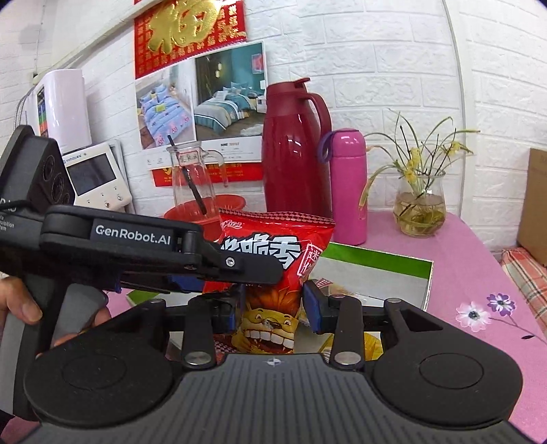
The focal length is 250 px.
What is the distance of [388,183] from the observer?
0.534 meters

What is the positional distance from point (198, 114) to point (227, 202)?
0.233 m

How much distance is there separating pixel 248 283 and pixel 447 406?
120 mm

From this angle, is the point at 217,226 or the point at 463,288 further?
the point at 217,226

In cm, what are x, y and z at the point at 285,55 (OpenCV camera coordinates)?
(2.2, -37.4, 48.1)

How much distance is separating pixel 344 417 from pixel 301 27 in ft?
2.048

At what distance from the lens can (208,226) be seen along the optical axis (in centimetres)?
48.1

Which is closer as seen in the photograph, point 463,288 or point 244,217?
point 244,217

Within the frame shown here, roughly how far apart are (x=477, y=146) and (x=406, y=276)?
0.427m

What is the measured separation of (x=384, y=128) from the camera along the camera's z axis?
489 millimetres

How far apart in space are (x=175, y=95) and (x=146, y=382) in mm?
682

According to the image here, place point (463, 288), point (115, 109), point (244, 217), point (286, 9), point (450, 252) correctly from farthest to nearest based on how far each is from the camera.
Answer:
point (115, 109) → point (286, 9) → point (450, 252) → point (463, 288) → point (244, 217)

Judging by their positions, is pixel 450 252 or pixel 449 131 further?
pixel 449 131

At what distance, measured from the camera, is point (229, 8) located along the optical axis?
0.446m

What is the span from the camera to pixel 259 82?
0.501 m

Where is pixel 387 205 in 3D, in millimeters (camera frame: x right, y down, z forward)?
(260, -41, 554)

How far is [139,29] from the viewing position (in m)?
0.518

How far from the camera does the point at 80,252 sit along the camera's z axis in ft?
0.283

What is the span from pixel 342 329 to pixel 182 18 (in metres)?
0.759

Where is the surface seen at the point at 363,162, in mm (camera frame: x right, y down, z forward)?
(142, -98, 388)

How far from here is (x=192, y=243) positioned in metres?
0.106

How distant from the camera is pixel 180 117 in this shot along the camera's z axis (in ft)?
1.924

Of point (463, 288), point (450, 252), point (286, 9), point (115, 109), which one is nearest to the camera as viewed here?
point (463, 288)
